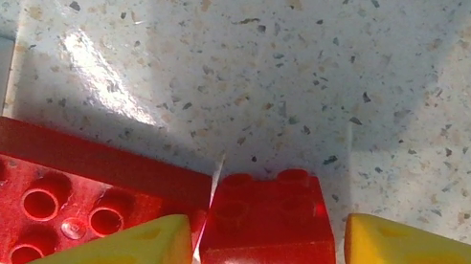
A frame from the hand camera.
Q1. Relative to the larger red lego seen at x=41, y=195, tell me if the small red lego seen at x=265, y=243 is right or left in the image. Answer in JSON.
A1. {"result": "right"}

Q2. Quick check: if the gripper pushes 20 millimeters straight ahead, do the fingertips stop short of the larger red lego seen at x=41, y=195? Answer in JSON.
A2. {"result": false}

